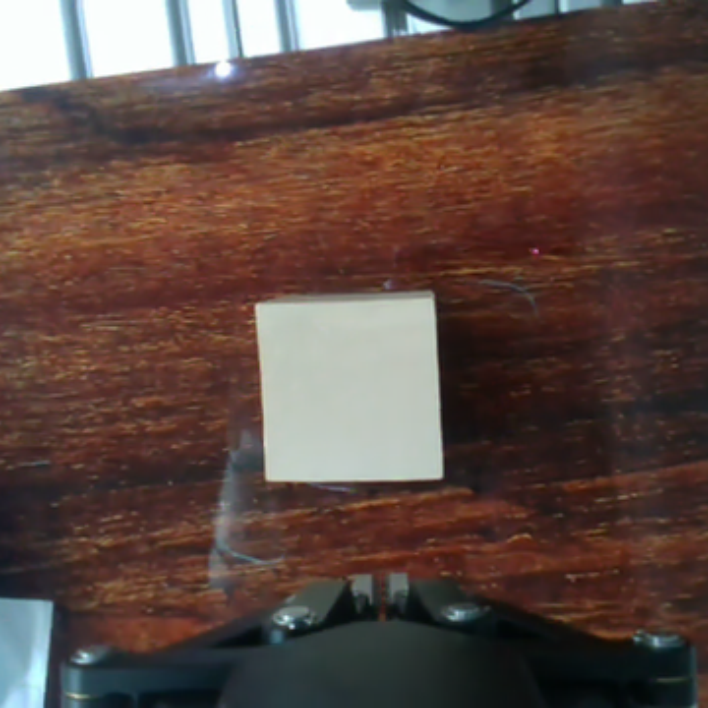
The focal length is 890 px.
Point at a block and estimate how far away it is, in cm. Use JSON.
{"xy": [347, 345], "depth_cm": 28.4}
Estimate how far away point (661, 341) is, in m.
0.343
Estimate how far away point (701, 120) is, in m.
0.336
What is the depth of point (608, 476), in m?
0.348
